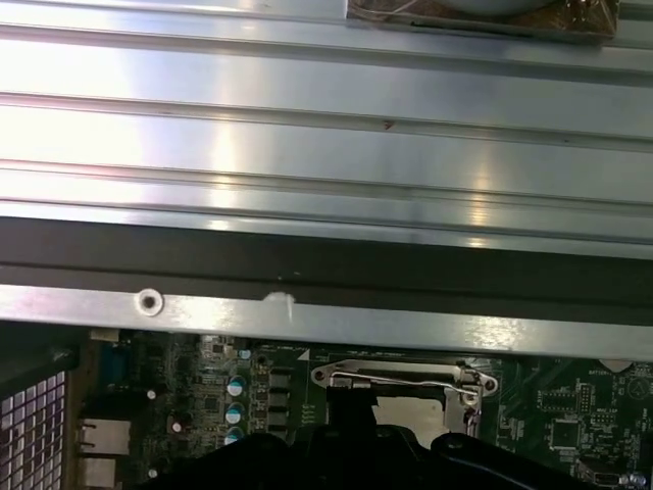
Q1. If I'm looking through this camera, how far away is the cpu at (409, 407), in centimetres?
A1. 21.7 centimetres

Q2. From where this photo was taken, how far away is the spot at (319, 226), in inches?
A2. 9.7 inches

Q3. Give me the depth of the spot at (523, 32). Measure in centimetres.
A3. 24.2 centimetres

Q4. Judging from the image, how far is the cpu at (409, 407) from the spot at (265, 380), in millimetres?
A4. 80 millimetres

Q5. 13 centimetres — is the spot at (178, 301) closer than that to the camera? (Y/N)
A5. Y

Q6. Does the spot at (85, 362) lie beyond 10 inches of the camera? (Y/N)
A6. N

